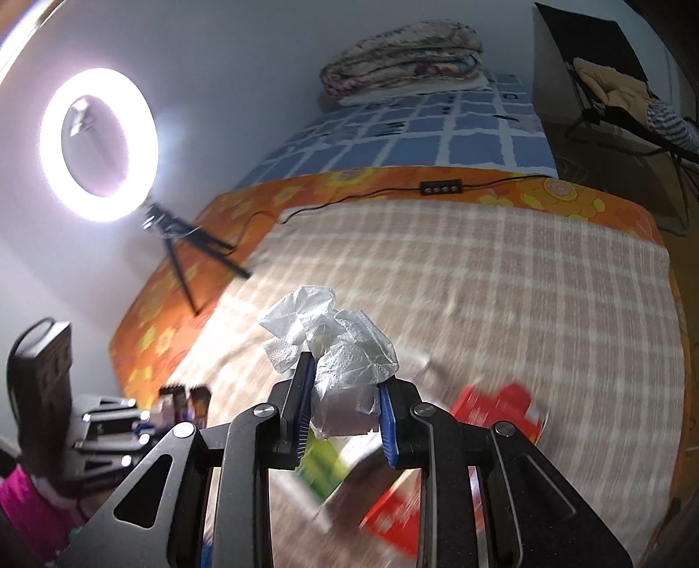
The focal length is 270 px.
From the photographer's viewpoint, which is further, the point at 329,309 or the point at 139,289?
the point at 139,289

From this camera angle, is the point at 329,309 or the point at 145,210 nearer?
the point at 329,309

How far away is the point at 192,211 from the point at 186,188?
0.269 feet

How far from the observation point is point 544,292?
22.4 cm

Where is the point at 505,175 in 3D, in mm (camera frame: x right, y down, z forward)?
(269, -192, 359)

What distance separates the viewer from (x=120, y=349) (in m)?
0.521

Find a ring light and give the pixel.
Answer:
(98, 144)

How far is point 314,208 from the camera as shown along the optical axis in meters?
0.422

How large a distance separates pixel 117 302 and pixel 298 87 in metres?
1.200

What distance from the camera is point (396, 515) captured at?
13.4 cm

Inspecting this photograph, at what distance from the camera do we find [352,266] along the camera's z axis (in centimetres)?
34.4

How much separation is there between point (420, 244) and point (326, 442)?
248 mm

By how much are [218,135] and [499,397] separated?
106.5 centimetres

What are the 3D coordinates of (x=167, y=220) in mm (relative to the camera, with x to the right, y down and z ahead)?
(-275, -109, 343)

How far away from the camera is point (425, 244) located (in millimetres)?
322

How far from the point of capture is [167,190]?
2.269ft

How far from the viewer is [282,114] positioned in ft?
3.253

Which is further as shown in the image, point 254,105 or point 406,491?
point 254,105

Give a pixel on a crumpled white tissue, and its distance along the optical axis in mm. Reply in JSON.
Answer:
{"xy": [337, 350], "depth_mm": 103}
